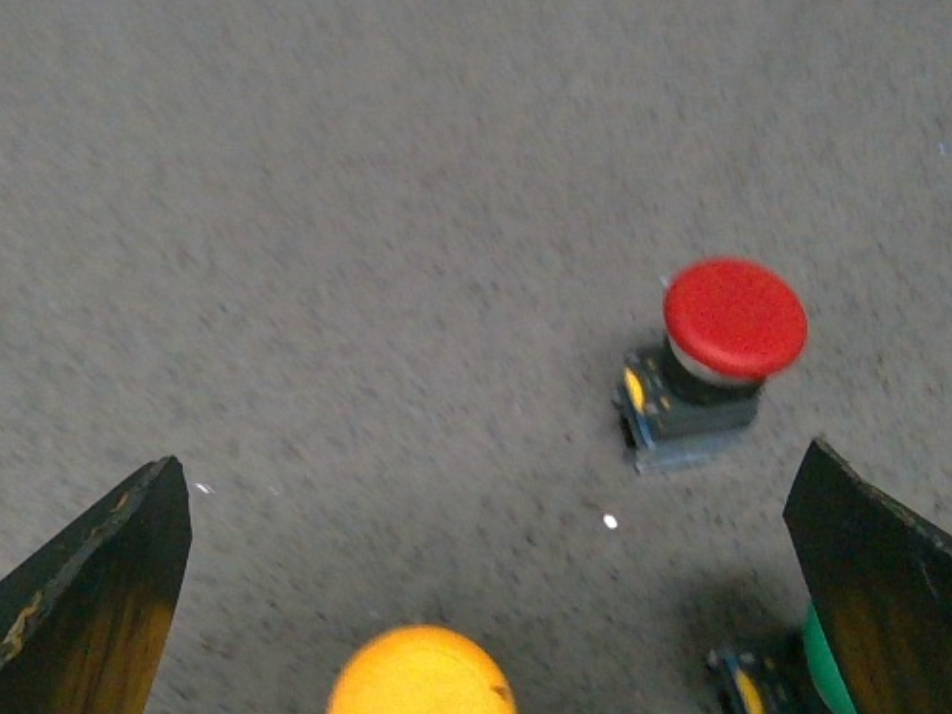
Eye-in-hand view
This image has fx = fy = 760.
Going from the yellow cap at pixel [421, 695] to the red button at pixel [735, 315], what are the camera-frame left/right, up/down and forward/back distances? Right 0.086 m, up 0.077 m, forward 0.052 m.
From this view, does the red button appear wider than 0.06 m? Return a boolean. False
